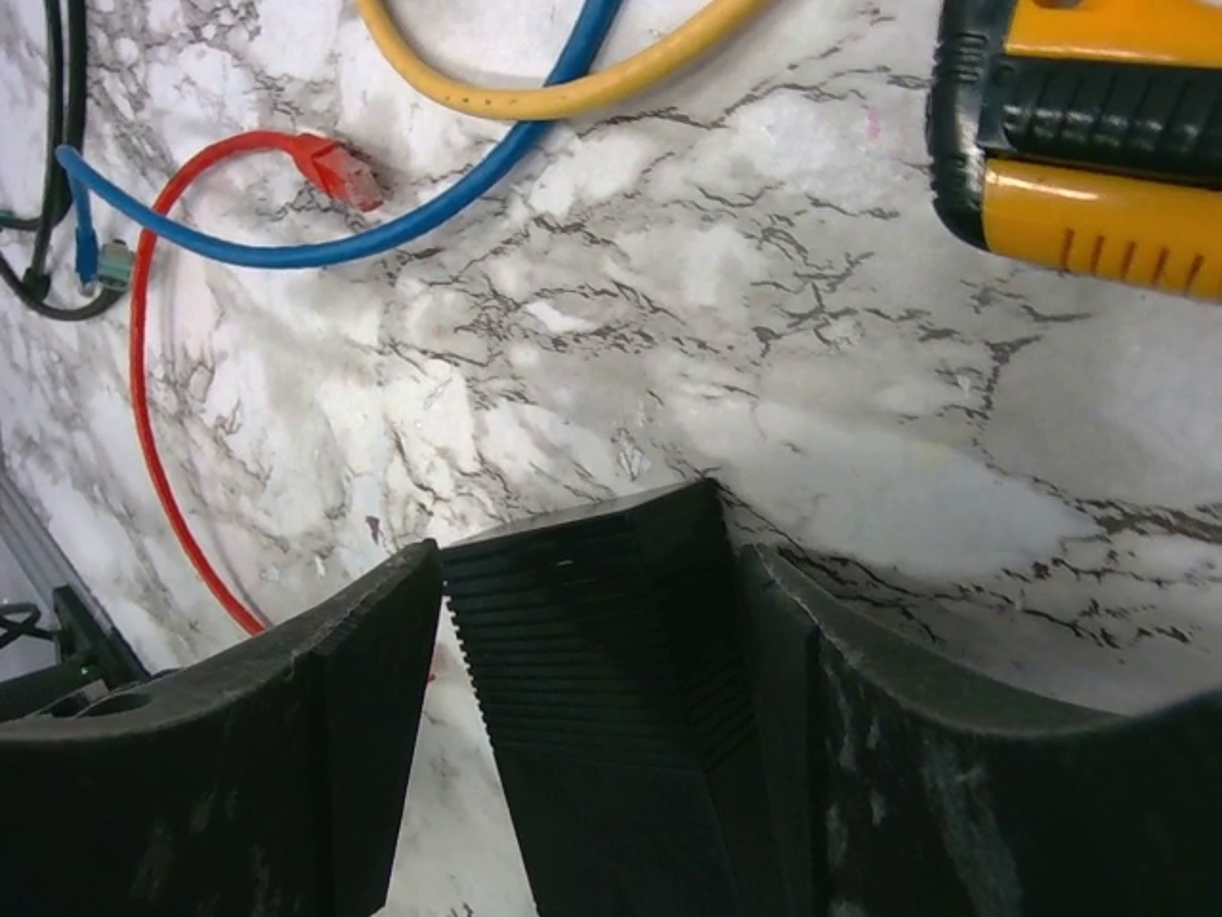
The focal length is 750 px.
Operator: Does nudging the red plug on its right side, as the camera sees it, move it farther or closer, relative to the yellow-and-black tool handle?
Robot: farther
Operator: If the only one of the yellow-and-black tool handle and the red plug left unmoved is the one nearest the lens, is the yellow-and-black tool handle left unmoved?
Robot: yes
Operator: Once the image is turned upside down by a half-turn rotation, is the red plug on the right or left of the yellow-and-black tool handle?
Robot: right
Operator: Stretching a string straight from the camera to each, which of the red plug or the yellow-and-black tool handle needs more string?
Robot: the red plug
